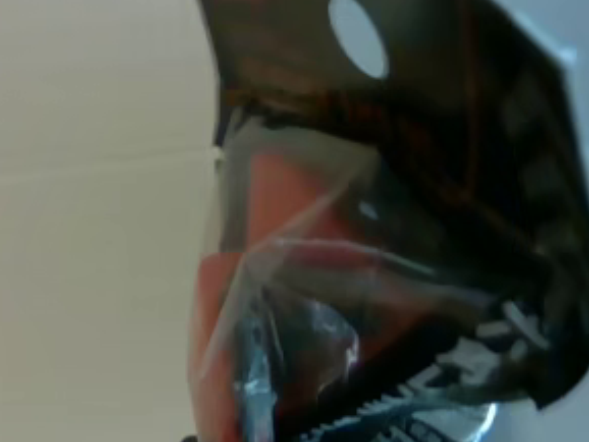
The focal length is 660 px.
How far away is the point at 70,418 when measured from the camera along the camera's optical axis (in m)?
0.45

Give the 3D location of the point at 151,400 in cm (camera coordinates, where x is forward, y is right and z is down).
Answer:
(47.5, -10.5, 13.1)

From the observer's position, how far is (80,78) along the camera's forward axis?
0.43 m

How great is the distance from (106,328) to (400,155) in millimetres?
391

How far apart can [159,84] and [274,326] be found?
1.273 ft

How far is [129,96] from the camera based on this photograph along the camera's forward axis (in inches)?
17.59

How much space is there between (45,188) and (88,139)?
4.4 centimetres

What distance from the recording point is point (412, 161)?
0.348 feet

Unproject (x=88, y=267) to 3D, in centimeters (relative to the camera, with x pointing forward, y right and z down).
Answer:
(44.7, -14.3, 3.2)

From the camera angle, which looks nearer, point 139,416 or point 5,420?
point 5,420

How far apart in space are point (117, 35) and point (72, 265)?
159 mm

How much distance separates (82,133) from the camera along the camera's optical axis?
436mm

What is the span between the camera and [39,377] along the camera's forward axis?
44.1 cm

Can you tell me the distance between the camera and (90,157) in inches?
17.33

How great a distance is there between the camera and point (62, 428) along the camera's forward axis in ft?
1.48

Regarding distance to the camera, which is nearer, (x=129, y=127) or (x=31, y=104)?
(x=31, y=104)

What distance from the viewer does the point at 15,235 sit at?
42.5cm

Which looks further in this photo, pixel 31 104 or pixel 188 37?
pixel 188 37

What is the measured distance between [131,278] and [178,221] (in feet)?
0.17

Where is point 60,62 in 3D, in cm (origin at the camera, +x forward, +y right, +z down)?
(42.5, -15.5, -10.5)
